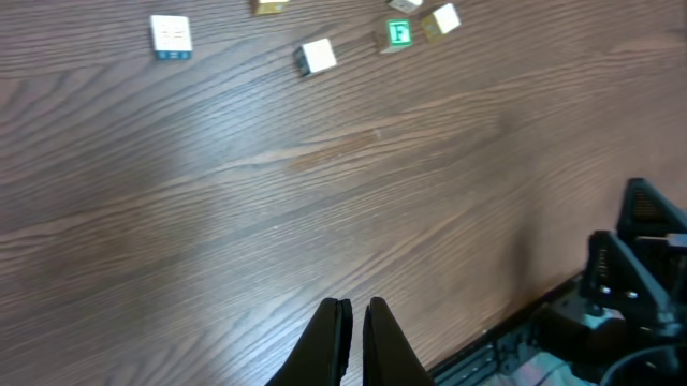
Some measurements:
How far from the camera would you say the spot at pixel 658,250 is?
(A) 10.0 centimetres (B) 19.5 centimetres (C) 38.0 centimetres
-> C
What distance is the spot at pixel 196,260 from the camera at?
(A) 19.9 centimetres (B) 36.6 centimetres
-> B
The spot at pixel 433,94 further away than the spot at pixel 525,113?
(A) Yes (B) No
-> B
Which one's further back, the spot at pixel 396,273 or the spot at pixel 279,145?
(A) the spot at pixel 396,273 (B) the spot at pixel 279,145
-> A
